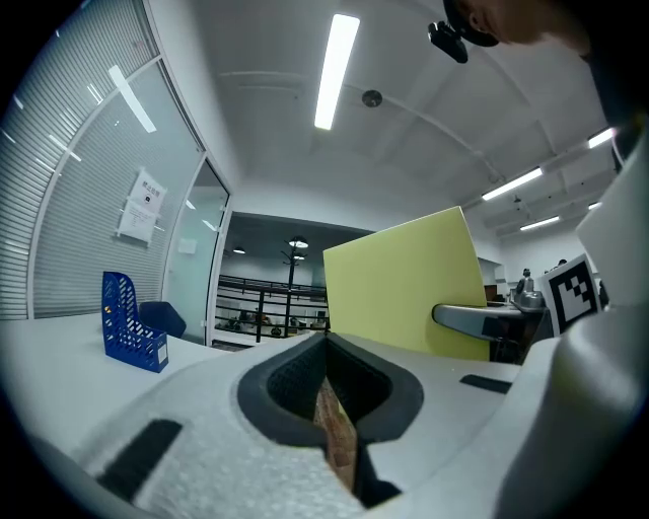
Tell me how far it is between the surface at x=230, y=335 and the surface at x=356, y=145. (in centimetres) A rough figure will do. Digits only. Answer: 411
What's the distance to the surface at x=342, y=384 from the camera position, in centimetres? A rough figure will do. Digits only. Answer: 8
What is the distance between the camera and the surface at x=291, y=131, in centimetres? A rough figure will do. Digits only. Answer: 215
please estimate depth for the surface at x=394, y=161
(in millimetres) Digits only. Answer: 2663
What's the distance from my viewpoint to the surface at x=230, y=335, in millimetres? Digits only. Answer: 2265
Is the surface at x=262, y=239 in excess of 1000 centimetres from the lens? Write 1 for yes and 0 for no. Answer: 0
